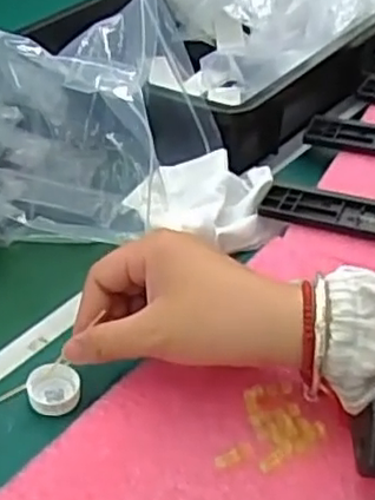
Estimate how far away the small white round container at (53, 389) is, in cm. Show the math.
Edge pixels: (25, 387), (81, 387)
Physical size ≈ 3.3 cm
Size in the image = 81 − 25 = 56 px
Focal length ≈ 750 px
Depth = focal length × physical size ÷ size in the image = 750 × 3.3 ÷ 56 = 44.2 cm
